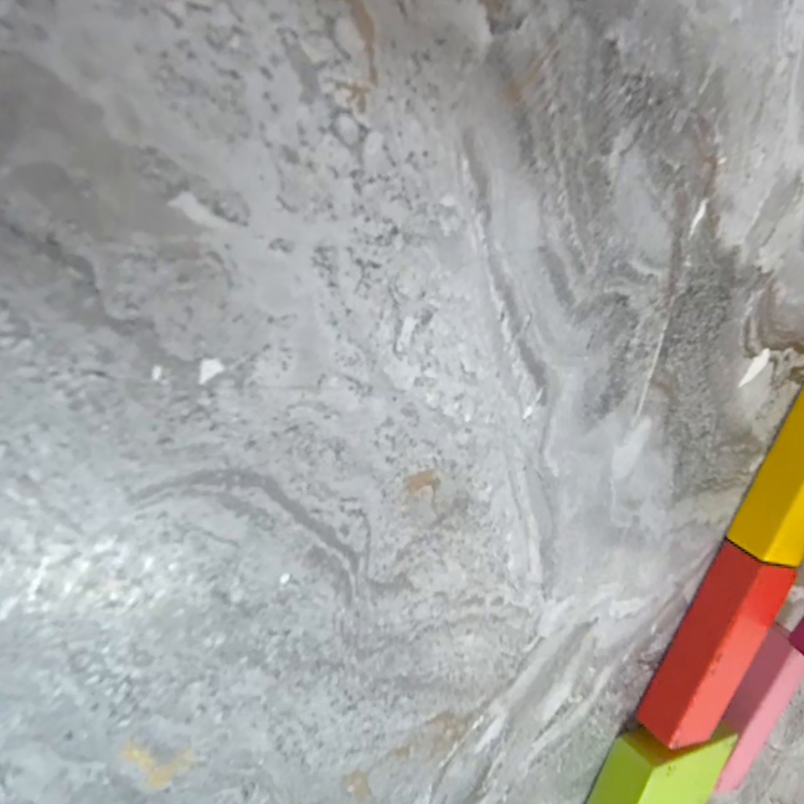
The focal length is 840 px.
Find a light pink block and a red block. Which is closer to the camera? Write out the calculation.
Light pink block: pixel (752, 701), depth ≈ 29.1 cm
Red block: pixel (743, 587), depth ≈ 24.6 cm
Depths: 24.6 < 29.1
Answer: red block
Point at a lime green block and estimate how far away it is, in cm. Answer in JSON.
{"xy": [653, 784], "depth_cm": 25.3}
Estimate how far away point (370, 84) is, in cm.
11.2
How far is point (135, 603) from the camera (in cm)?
12.2
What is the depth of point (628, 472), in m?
0.20
